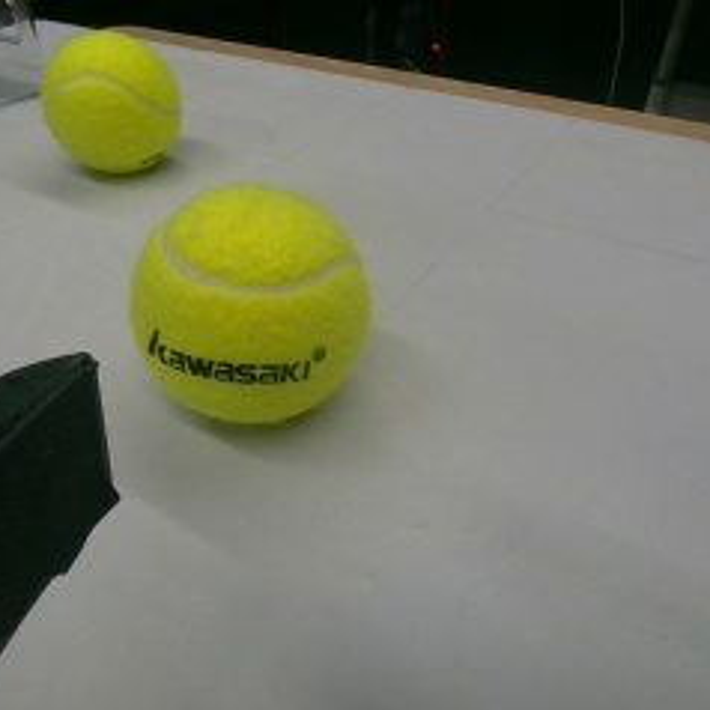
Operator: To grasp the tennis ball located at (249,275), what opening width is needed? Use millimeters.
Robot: 61
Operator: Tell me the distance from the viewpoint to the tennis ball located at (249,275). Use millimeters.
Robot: 157
